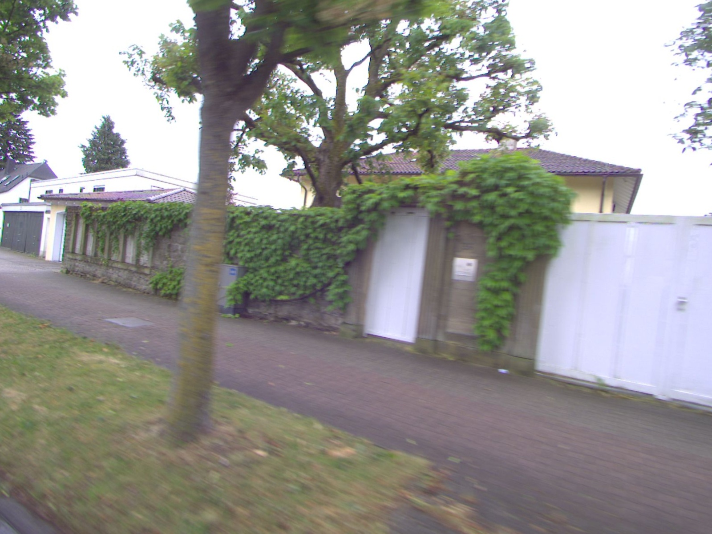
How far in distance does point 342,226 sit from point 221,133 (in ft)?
16.4

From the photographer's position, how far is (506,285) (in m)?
6.02

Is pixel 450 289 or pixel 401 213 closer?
pixel 450 289

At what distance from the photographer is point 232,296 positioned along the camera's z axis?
8.77 metres

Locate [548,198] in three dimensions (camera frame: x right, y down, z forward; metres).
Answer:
(2.52, -0.86, 5.78)

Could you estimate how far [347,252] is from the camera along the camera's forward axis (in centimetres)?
780

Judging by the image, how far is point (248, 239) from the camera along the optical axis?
898 centimetres

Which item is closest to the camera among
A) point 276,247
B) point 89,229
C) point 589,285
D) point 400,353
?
point 589,285

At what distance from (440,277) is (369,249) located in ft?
4.69

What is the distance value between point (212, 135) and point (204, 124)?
12 cm

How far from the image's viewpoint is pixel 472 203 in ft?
21.1

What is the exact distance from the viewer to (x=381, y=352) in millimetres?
6554

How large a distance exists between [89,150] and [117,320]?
60.3m

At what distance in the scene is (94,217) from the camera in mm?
12958

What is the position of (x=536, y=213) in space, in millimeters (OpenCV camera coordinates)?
(2405, -683, 5831)

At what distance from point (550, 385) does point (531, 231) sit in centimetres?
196

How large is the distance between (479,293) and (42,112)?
12571 millimetres

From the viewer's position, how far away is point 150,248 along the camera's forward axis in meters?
11.1

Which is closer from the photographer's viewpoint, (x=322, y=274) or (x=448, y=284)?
(x=448, y=284)

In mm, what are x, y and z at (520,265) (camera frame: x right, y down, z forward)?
(2243, -18, 5947)

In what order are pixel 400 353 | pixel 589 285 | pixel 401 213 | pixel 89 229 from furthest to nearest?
pixel 89 229, pixel 401 213, pixel 400 353, pixel 589 285

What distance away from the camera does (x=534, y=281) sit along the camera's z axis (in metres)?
5.97
